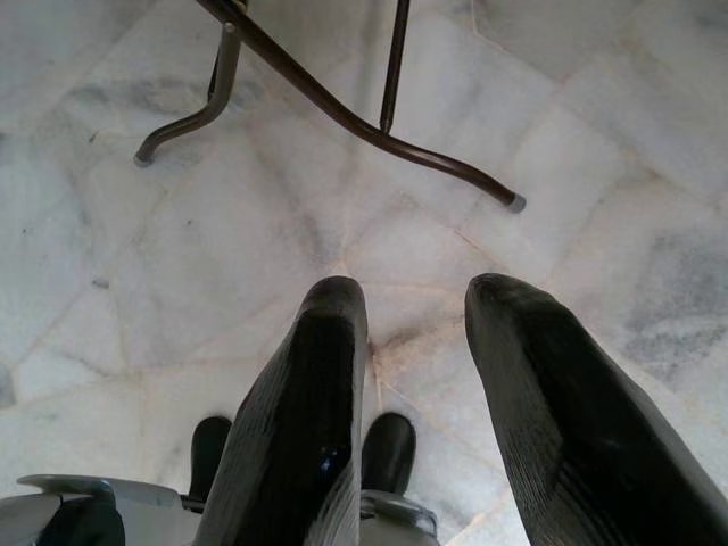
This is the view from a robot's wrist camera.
i need the depth for the spot at pixel x=134, y=375 The camera's distance to the spot at pixel x=134, y=375 comes out to 0.710 meters.
Now determine: the spot at pixel x=170, y=149 or the pale tiled floor @ x=637, y=148, which is farther from the camera? Of the spot at pixel x=170, y=149 and the pale tiled floor @ x=637, y=148, the one sitting further away is the spot at pixel x=170, y=149.
Could you estimate how far the spot at pixel x=132, y=267 is from the camera? Looking through the camera, the spot at pixel x=132, y=267 is about 0.757 meters away.
Find the real distance, not the image one, between the pale tiled floor @ x=637, y=148 and the spot at pixel x=132, y=267. In the real scene, the pale tiled floor @ x=637, y=148 and the spot at pixel x=132, y=267 are separated by 0.821 meters, point to point.
What's the length of the vector from the spot at pixel x=201, y=158 to the spot at pixel x=134, y=375? distance from the spot at pixel x=201, y=158 to the spot at pixel x=134, y=375 is roughly 0.373 meters
Give me the depth of the spot at pixel x=201, y=158. In this image, the depth of the spot at pixel x=201, y=158 is roughly 0.791 meters.
